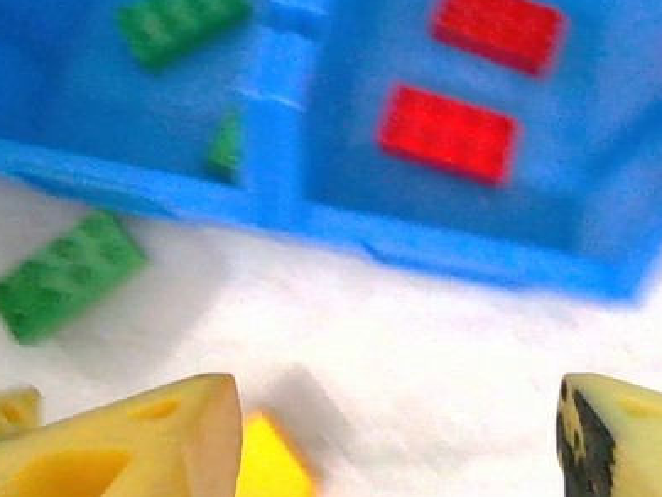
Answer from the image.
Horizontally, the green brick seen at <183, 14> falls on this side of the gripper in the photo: left
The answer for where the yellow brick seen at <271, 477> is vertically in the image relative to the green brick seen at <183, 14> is down.
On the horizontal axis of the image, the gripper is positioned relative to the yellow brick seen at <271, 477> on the right.
